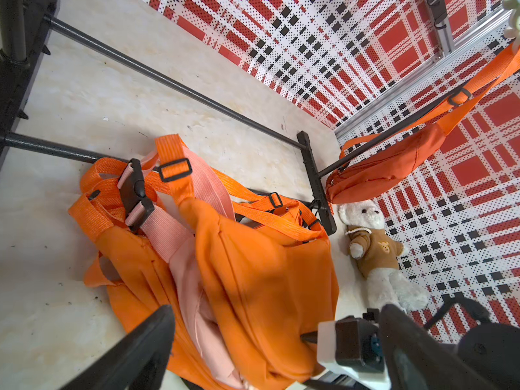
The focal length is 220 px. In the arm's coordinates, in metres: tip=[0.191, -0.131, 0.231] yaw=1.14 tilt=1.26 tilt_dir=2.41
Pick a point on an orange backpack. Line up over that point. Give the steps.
Orange backpack: at (269, 282)
Going straight down, the gripper lands at: (129, 351)
Offset right in the picture: about 0.096 m
Offset up in the picture: about 0.061 m
Picture right, in the arm's axes = (cos(yaw), sin(yaw)) = (cos(1.14), sin(1.14)) = (0.418, 0.909)
Picture up, in the arm's axes = (-sin(yaw), cos(yaw)) = (-0.909, 0.418)
Move = offset right * picture right + offset up * picture up = 0.096 * (0.418, 0.909) + 0.061 * (-0.909, 0.418) = (-0.015, 0.113) m
Target = tip + move = (0.191, -0.131) + (-0.015, 0.113) = (0.176, -0.018) m
Distance to move = sqrt((-0.015)^2 + 0.113^2) = 0.114 m
Lined up before moving (within 0.02 m)? 0.114 >= 0.02, so no
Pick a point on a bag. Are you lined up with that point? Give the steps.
Bag: at (358, 183)
Going straight down, the gripper lands at: (129, 351)
Offset right in the picture: about 0.323 m
Offset up in the picture: about 0.305 m
Picture right, in the arm's axes = (cos(yaw), sin(yaw)) = (cos(1.14), sin(1.14)) = (0.418, 0.909)
Picture up, in the arm's axes = (-sin(yaw), cos(yaw)) = (-0.909, 0.418)
Move = offset right * picture right + offset up * picture up = 0.323 * (0.418, 0.909) + 0.305 * (-0.909, 0.418) = (-0.142, 0.421) m
Target = tip + move = (0.191, -0.131) + (-0.142, 0.421) = (0.049, 0.290) m
Distance to move = sqrt((-0.142)^2 + 0.421^2) = 0.444 m
Lined up (within 0.02 m)? 0.444 >= 0.02, so no
